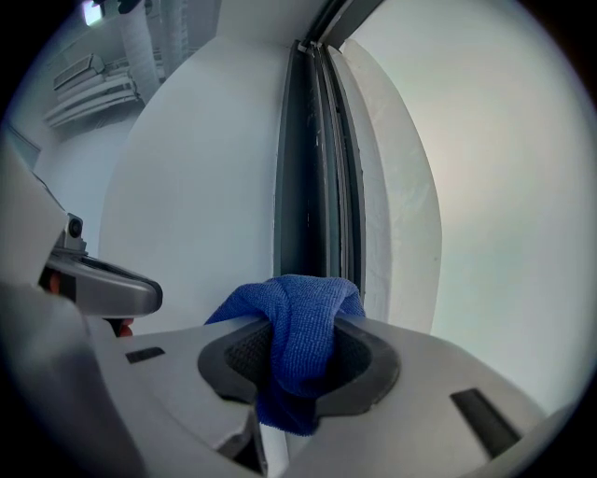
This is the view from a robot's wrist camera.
Of the blue cloth @ column 296, row 335 and the spot at column 407, row 293, which is a longer way from the camera? Use a full sentence.
Answer: Between the blue cloth @ column 296, row 335 and the spot at column 407, row 293, the greater distance from the camera belongs to the spot at column 407, row 293.
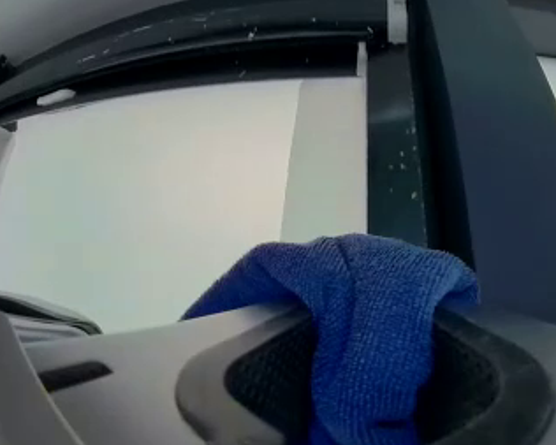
Of the spot at column 431, row 315 and the spot at column 458, row 138, which is a longer way from the camera? Use a full sentence.
Answer: Between the spot at column 431, row 315 and the spot at column 458, row 138, the greater distance from the camera belongs to the spot at column 458, row 138.
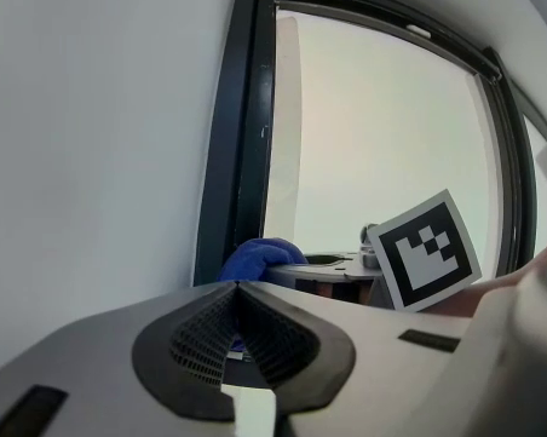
Of the spot at column 287, row 318 and the blue cloth @ column 260, row 258, which is a longer way from the camera? Use a full sentence.
Answer: Between the spot at column 287, row 318 and the blue cloth @ column 260, row 258, the greater distance from the camera belongs to the blue cloth @ column 260, row 258.
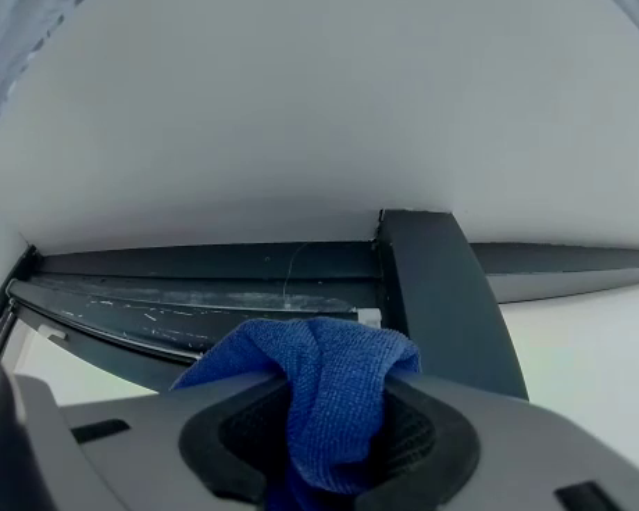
Of the post @ column 441, row 299 and the cloth @ column 327, row 410, which is a longer way from the camera? Use a full sentence.
Answer: Between the post @ column 441, row 299 and the cloth @ column 327, row 410, the greater distance from the camera belongs to the post.
